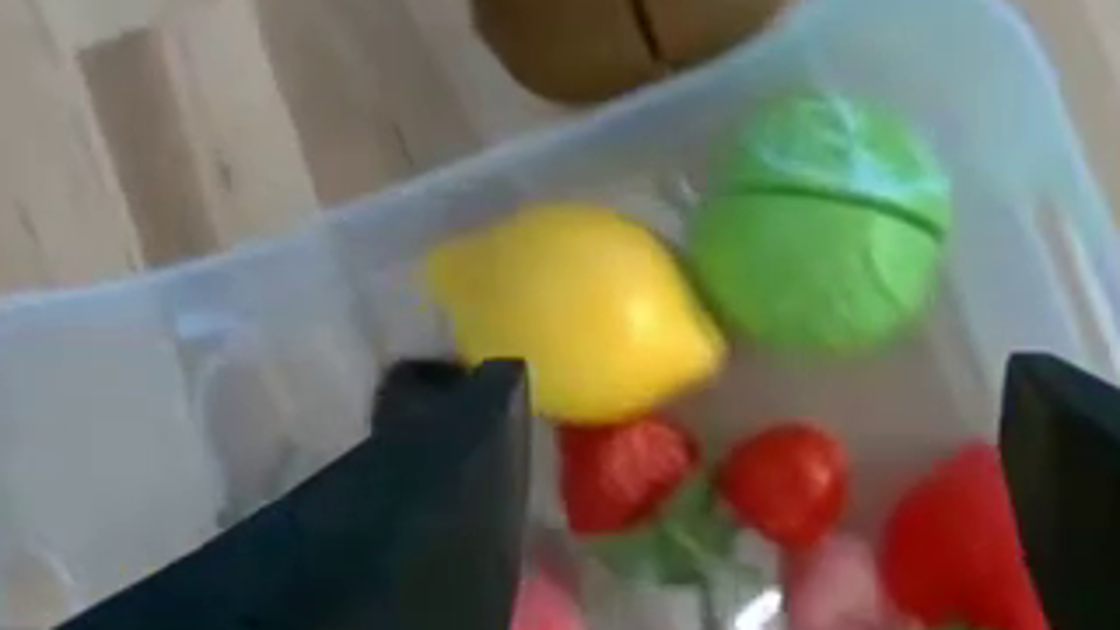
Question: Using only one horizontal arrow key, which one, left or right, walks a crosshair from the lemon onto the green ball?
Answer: right

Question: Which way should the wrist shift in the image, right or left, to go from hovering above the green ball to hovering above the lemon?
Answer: left

